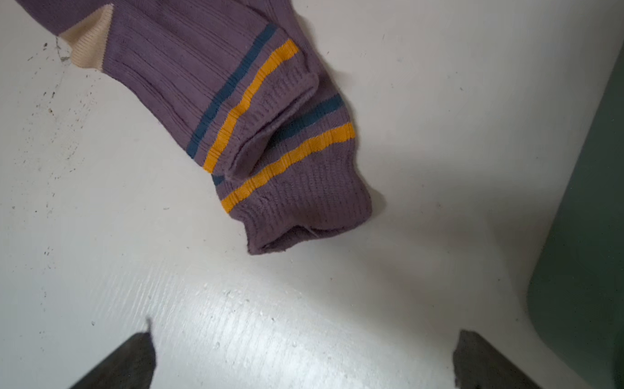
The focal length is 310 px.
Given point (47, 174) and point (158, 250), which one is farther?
point (47, 174)

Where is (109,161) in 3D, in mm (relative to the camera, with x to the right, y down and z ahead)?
(-154, -24, 227)

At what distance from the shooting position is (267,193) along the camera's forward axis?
19.1 cm

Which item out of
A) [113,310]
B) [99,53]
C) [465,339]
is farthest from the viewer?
[99,53]

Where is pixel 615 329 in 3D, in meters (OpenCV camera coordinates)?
(0.077, 0.032, 0.082)

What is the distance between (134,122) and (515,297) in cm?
26.3

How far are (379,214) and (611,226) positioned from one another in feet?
0.306

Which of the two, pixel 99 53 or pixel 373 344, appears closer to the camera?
pixel 373 344

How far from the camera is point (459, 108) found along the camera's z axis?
0.561ft

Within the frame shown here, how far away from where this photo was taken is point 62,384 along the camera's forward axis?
215 mm

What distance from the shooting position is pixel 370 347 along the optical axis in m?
0.169

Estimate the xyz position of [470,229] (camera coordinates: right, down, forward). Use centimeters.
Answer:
(8.2, 1.7, 16.3)

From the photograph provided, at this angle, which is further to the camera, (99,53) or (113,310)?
(99,53)

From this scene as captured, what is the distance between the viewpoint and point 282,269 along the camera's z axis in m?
0.185

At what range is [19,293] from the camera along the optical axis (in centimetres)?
23.5

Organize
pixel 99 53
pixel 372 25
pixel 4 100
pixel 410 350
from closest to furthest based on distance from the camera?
pixel 410 350 → pixel 372 25 → pixel 99 53 → pixel 4 100

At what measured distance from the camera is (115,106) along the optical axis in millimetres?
232

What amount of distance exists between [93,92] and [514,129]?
299 mm

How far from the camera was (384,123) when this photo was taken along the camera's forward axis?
180mm

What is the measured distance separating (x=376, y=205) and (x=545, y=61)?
11.5 centimetres

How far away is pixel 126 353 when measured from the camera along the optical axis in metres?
0.082

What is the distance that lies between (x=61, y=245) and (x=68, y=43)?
0.152 m

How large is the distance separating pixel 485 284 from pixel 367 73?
0.417ft
